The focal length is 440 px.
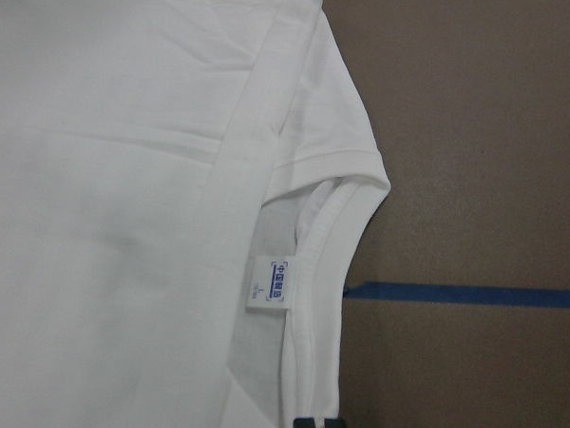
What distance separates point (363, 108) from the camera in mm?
293

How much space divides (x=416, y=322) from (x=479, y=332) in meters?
0.031

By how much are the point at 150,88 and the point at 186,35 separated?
0.062m

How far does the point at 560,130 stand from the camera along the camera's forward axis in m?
0.290

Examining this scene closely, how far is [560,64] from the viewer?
12.76 inches

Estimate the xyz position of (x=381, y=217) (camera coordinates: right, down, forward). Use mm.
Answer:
(57, 2, 259)

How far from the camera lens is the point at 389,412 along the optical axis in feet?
0.666

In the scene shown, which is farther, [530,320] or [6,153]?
[6,153]

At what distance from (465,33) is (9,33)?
374 mm

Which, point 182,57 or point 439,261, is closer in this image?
point 439,261

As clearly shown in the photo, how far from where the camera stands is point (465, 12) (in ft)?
1.185

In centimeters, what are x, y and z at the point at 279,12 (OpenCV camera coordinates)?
(-0.4, -16.0, 34.8)

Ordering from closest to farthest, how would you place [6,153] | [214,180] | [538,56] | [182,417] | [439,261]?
[182,417] < [439,261] < [214,180] < [6,153] < [538,56]

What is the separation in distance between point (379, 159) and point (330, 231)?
5.9 cm

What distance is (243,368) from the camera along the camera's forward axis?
0.212m

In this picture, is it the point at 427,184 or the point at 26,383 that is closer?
the point at 26,383

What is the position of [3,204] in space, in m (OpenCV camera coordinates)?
(-0.172, -0.006, 0.267)

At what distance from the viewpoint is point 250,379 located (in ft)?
0.685

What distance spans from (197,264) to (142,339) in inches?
1.80

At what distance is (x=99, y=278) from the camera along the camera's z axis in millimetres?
239

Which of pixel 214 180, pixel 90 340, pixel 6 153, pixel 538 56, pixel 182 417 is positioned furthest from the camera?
pixel 538 56

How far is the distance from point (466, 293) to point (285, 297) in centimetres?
9.5

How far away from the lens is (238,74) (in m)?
0.317
